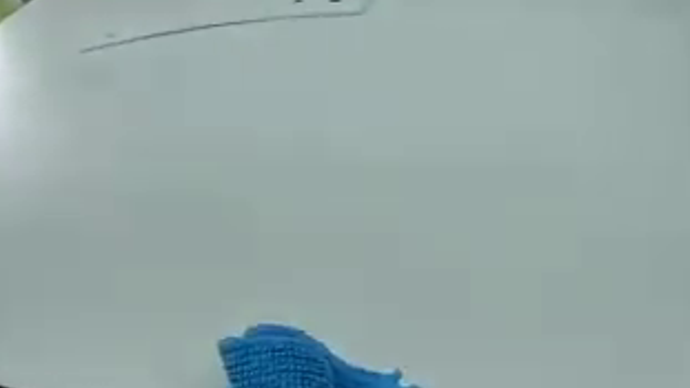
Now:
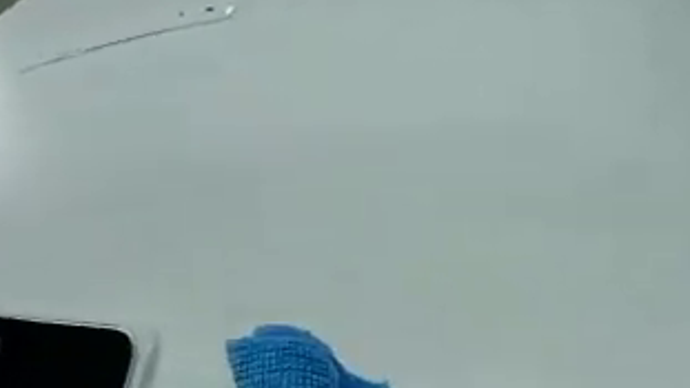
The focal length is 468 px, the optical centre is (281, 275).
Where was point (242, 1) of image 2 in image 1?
out of view
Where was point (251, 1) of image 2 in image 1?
out of view
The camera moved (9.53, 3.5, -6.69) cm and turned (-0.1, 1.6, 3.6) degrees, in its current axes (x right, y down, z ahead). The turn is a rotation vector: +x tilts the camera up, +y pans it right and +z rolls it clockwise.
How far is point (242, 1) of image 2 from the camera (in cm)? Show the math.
Match in image 1: out of view, so can't triangulate
Depth ≈ 42.8 cm
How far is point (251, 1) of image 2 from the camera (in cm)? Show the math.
Match in image 1: out of view, so can't triangulate
Depth ≈ 42.3 cm
